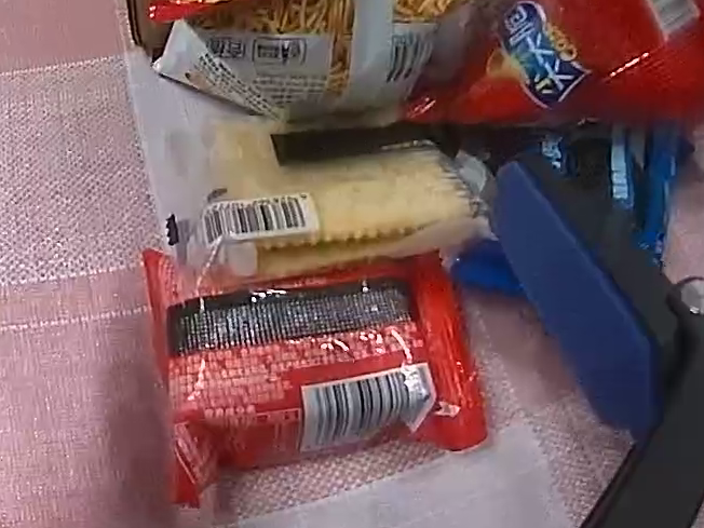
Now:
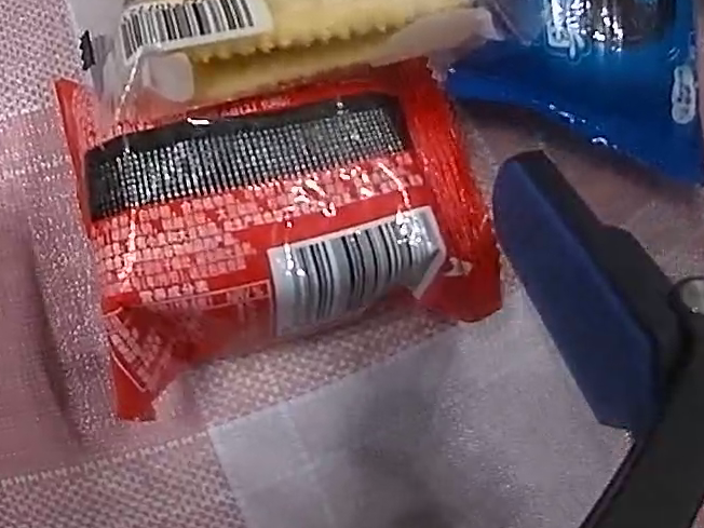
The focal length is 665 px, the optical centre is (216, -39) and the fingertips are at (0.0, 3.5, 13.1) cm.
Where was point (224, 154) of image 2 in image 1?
[275, 316]
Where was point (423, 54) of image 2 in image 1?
[435, 248]
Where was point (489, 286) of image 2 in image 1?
[472, 425]
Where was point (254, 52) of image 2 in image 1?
[303, 244]
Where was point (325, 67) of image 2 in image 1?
[356, 257]
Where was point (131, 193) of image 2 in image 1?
[203, 340]
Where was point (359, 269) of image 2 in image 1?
[368, 405]
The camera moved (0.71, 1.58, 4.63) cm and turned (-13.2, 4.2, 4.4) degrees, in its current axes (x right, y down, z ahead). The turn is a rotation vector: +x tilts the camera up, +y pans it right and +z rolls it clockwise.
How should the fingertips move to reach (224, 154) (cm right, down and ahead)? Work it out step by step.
Match in image 1: (275, 316)
Lens distortion: too large to triangulate
Depth by eye ≈ 12.3 cm
Right of the camera = (x - centre x) * depth / focal length = (224 - 216) * 12.3 / 665 = 0.1 cm
Down from the camera = (y - centre y) * depth / focal length = (154 - (-39)) * 12.3 / 665 = 3.6 cm
From the fingertips = (right, down, depth) - fingertips = (0.1, 3.6, 12.3) - (0.0, 3.5, 13.1) = (0.1, 0.1, -0.8) cm
If I closed now, would that point be between the fingertips? yes
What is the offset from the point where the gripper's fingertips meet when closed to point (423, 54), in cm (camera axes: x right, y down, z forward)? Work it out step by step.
Match in image 1: (435, 248)
Lens distortion: too large to triangulate
Depth by eye ≈ 14.1 cm
Right of the camera ≈ 4.6 cm
Down from the camera ≈ 2.1 cm
From the fingertips = (right, down, depth) - fingertips = (4.6, 2.1, 14.1) - (0.0, 3.5, 13.1) = (4.6, -1.4, 1.0) cm
If I closed now, would that point be between the fingertips? maybe
